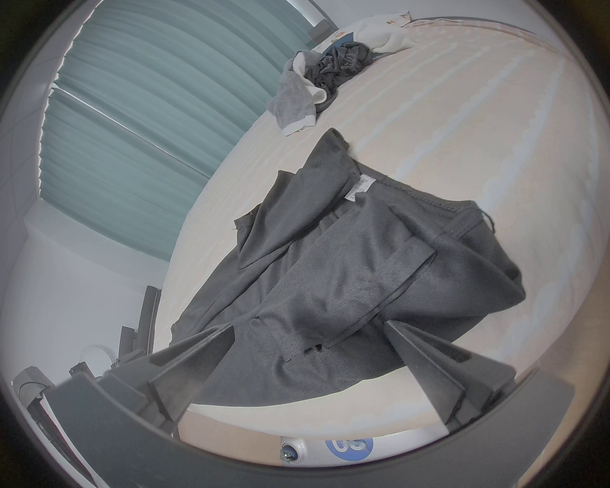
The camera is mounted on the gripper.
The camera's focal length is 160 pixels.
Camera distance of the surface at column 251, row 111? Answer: approximately 1177 millimetres
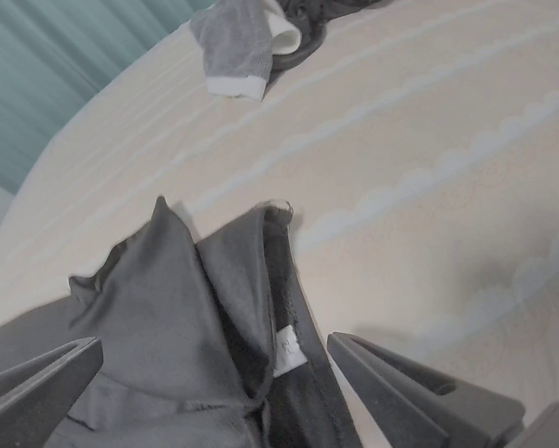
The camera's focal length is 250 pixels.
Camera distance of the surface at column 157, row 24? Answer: approximately 1024 millimetres
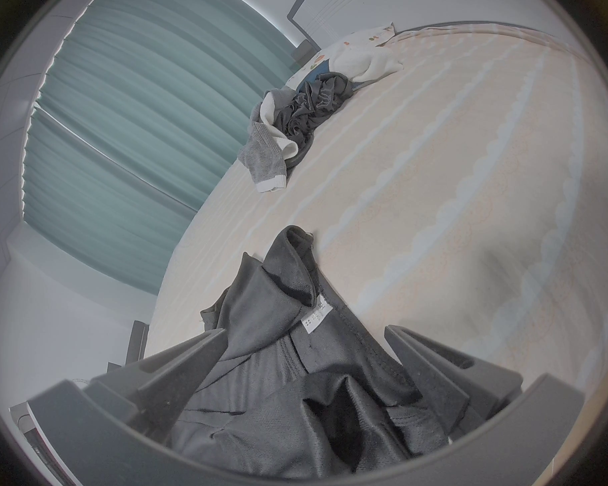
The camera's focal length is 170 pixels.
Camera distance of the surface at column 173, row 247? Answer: approximately 1710 millimetres
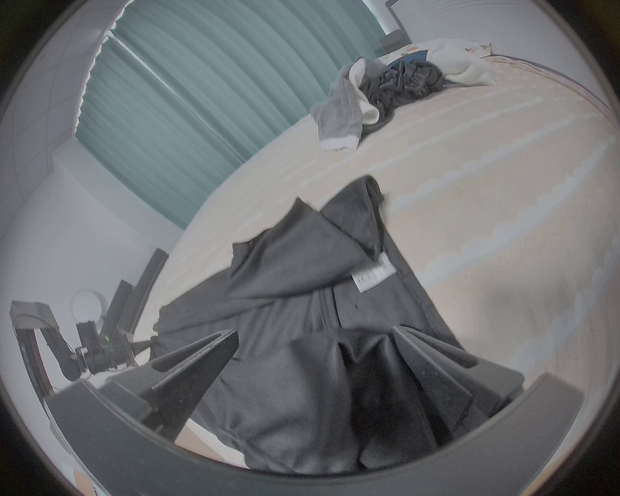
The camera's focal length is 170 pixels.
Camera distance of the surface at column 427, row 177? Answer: approximately 143 millimetres
